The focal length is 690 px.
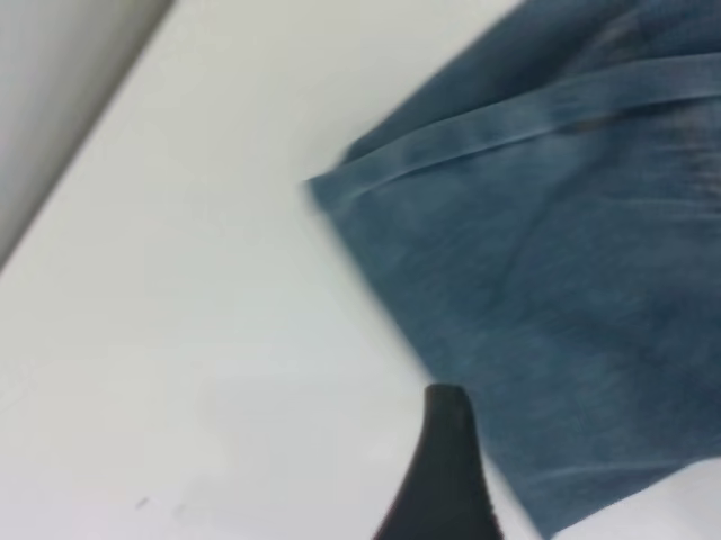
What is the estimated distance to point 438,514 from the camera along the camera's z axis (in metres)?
0.085

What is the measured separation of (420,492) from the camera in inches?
3.55

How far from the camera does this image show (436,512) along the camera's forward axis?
8.6 cm

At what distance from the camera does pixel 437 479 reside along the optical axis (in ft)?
0.305

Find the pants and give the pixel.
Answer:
(541, 281)

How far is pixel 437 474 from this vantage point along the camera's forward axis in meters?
0.094
